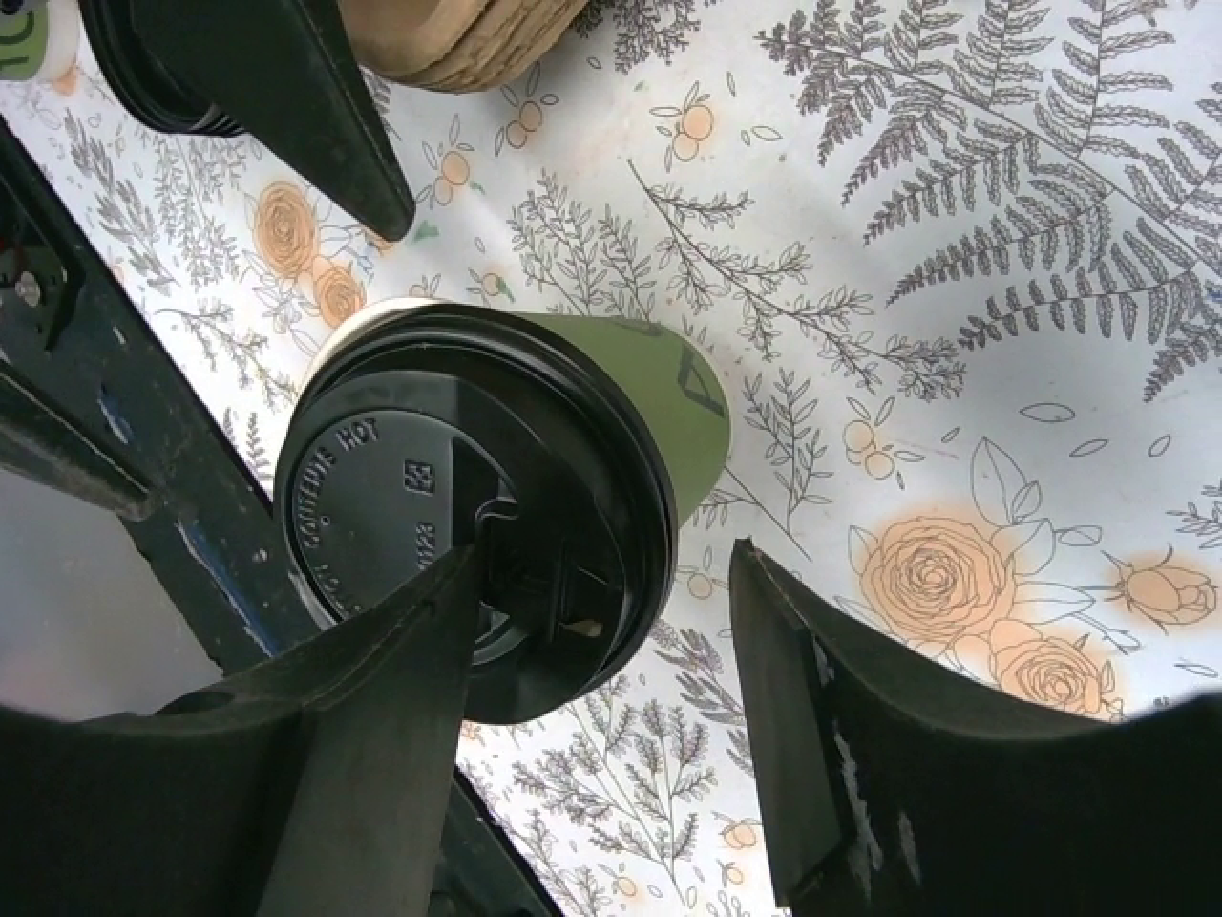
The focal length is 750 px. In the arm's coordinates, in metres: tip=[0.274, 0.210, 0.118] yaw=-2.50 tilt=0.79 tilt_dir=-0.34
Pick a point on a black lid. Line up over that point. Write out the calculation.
Black lid: at (455, 428)
Spot straight below the gripper: (604, 563)
Error right in the picture ≈ -0.020 m
Error up in the picture ≈ 0.029 m
Picture right, in the arm's axes = (cos(yaw), sin(yaw)) = (cos(-2.50), sin(-2.50)) = (-0.801, -0.598)
Picture up, in the arm's axes = (-sin(yaw), cos(yaw)) = (0.598, -0.801)
Move = error right × picture right + error up × picture up = -0.020 × (-0.801, -0.598) + 0.029 × (0.598, -0.801) = (0.033, -0.011) m
Target = tip + move = (0.274, 0.210) + (0.033, -0.011) = (0.307, 0.199) m
Distance to move = √(0.033² + (-0.011)²) = 0.035 m
Already lined up (within 0.02 m)? 0.035 ≥ 0.02, so no
